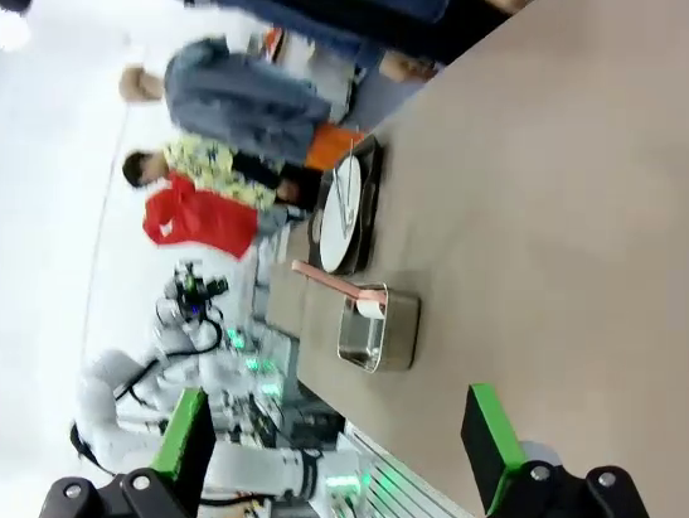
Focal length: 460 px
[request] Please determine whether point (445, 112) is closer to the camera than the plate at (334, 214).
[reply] Yes.
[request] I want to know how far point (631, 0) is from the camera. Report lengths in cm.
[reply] 32.1 cm.
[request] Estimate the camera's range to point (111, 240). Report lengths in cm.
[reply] 404.1 cm.
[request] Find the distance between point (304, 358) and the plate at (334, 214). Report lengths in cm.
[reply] 38.1 cm.
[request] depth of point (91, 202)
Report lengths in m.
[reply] 3.986 m.
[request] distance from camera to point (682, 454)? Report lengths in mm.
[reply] 225 mm.
